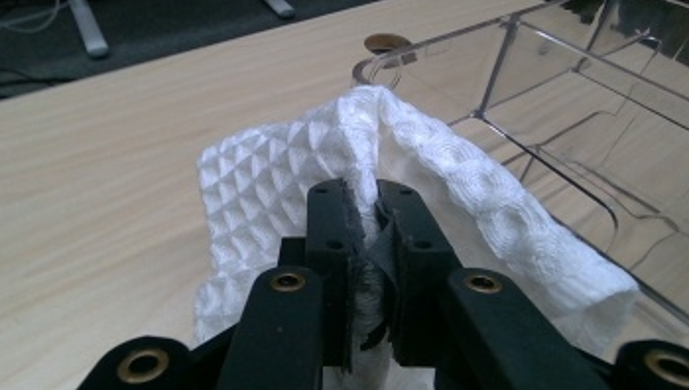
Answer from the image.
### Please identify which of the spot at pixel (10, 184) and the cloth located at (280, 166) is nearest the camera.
cloth located at (280, 166)

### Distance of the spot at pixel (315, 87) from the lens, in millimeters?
370

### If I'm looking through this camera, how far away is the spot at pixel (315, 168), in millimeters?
120

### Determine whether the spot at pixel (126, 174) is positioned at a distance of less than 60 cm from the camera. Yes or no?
Yes.

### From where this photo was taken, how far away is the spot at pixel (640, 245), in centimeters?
28.5

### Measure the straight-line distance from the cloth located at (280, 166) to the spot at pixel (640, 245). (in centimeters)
26.3

